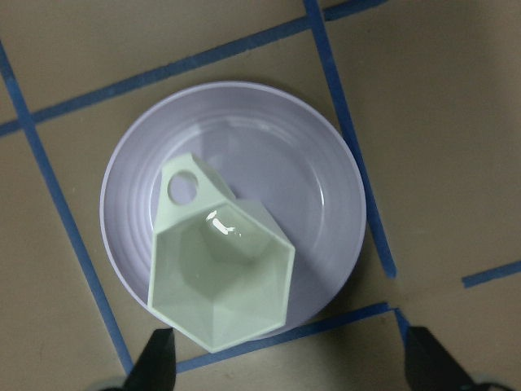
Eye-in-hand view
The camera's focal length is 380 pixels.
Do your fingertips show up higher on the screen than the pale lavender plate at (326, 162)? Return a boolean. False
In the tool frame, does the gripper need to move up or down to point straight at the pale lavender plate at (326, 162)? Up
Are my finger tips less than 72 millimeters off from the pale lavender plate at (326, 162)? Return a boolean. False
